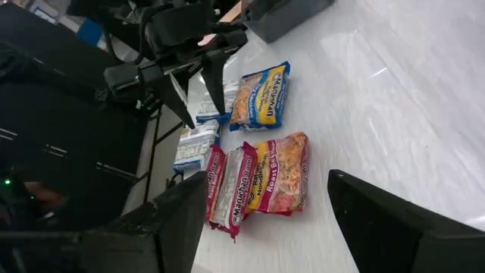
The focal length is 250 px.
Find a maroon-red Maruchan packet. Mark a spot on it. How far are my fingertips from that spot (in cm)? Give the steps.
Where the fingertips would meet: pixel (267, 179), depth ~ 10.9 cm
Maroon-red Maruchan packet: pixel (241, 158), depth ~ 37.2 cm
Ahead = object depth - fingertip depth = 37.2 - 10.9 = 26.3 cm
Right of the fingertips ~ -1.3 cm
Down from the fingertips ~ 1.3 cm
Straight-line distance = sqrt(ahead**2 + right**2 + down**2) = sqrt(26.3**2 + (-1.3)**2 + 1.3**2) = 26.4 cm
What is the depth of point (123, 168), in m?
2.521
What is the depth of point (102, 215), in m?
2.211
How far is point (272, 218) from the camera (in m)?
0.365
